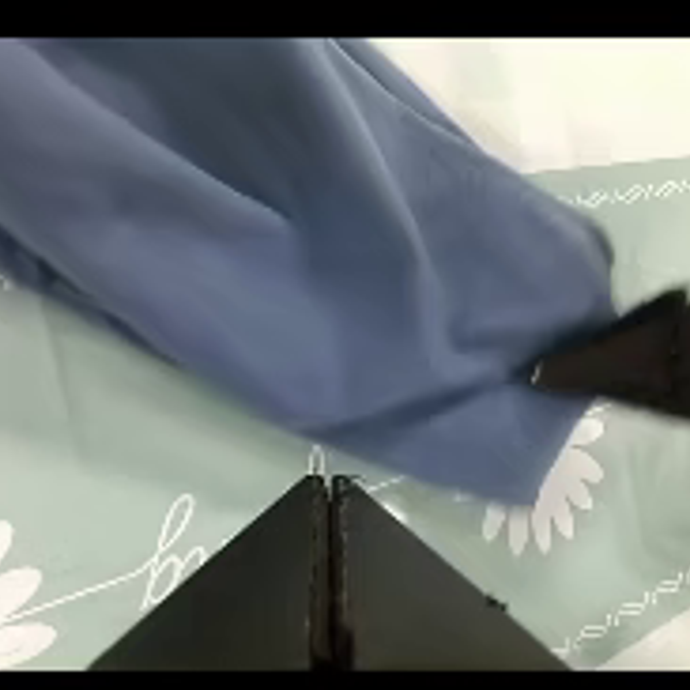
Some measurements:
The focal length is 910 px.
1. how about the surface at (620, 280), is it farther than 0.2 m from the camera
yes
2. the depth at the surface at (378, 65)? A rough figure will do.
0.42 m
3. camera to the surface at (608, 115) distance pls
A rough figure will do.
0.53 m
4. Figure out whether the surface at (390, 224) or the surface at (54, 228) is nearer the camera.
the surface at (54, 228)
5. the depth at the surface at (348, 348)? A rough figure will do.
0.39 m
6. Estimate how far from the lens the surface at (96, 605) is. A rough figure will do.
0.32 m
